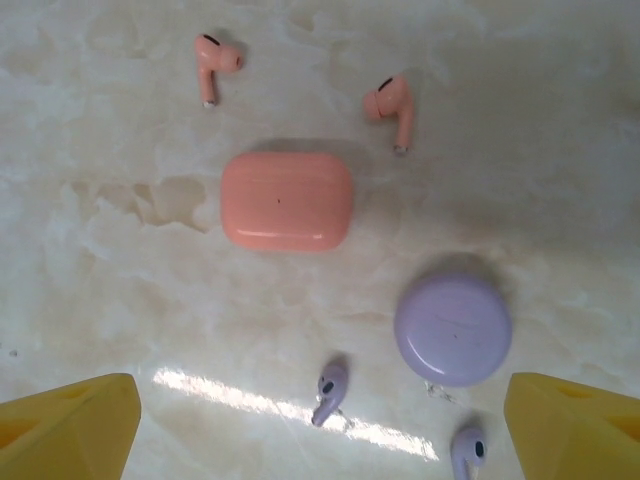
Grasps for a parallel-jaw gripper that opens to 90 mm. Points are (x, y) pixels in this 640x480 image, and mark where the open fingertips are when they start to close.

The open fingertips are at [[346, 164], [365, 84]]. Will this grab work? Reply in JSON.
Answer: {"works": false, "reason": "slips"}

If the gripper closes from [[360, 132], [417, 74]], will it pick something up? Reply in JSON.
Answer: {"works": true}

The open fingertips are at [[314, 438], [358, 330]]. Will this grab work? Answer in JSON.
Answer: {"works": true}

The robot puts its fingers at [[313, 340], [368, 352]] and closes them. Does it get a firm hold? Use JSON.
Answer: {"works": false, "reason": "misses"}

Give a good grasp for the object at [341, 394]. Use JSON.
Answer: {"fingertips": [[298, 371], [367, 397]]}

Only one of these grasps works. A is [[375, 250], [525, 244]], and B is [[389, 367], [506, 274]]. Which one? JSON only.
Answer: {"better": "B", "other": "misses"}

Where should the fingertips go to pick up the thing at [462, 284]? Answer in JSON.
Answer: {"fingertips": [[382, 365], [516, 279]]}

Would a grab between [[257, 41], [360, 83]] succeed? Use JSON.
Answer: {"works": false, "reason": "misses"}

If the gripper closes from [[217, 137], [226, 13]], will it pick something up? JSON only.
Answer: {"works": true}

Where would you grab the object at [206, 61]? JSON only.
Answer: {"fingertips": [[168, 66], [274, 67]]}

